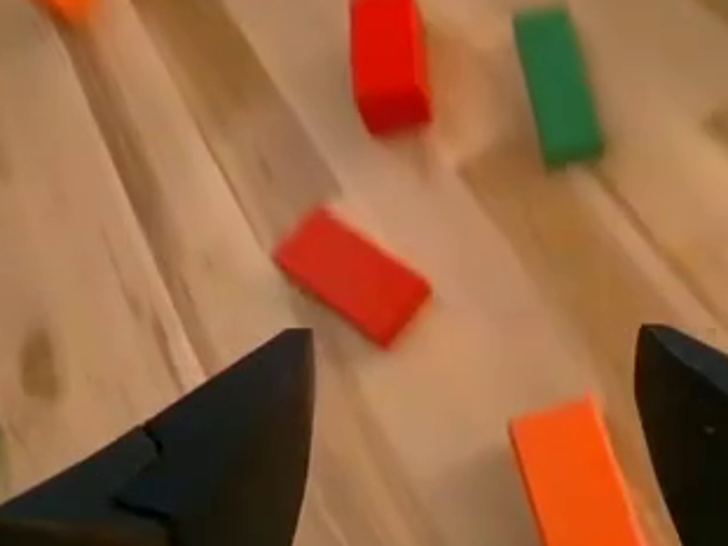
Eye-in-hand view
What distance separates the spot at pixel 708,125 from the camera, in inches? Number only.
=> 11.6
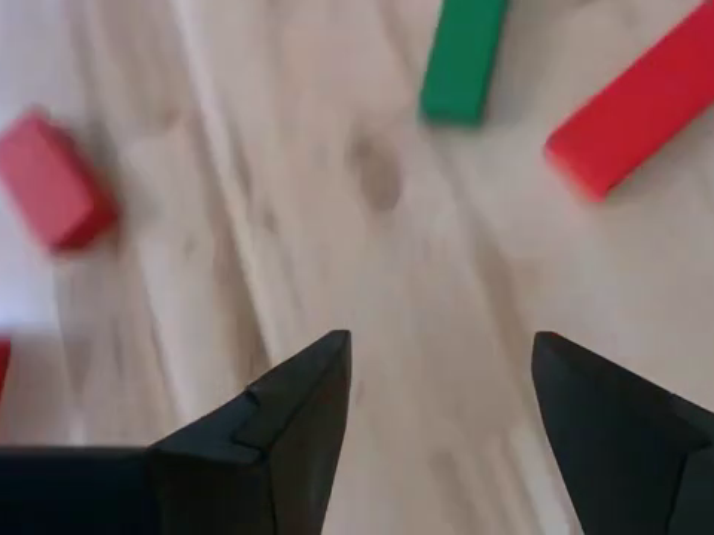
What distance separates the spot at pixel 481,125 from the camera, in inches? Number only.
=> 7.2
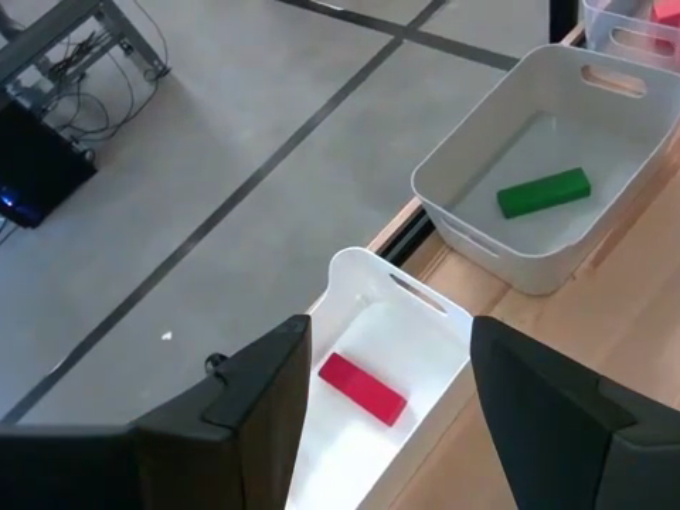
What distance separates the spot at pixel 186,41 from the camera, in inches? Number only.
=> 114.3
